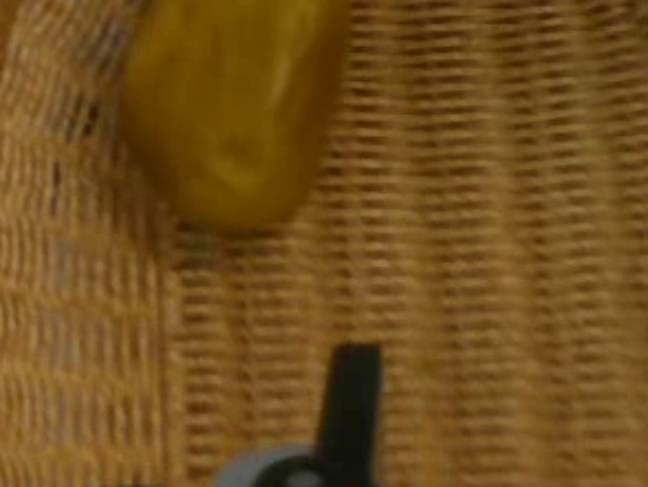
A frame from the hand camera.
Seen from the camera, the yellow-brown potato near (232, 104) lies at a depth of 36.6 cm.
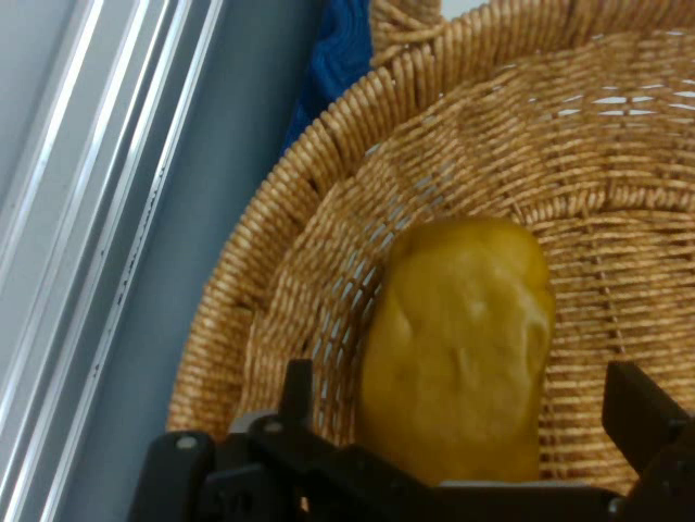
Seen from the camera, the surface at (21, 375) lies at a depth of 33.3 cm.
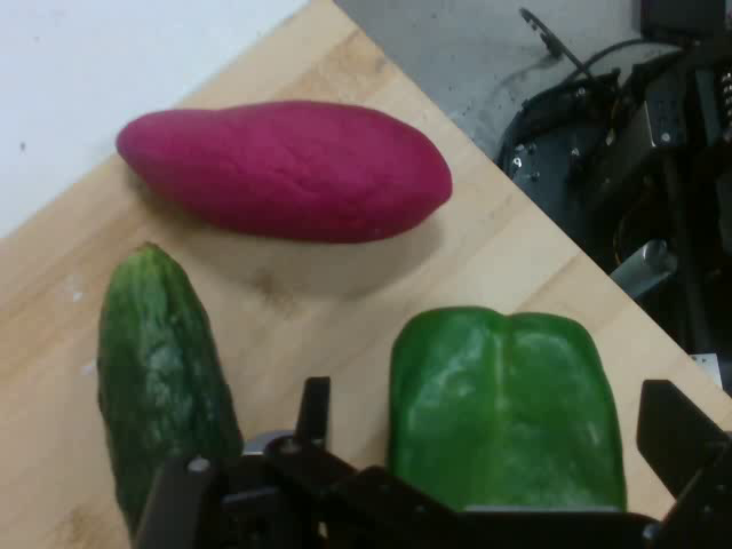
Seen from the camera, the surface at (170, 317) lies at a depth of 20.8 cm.
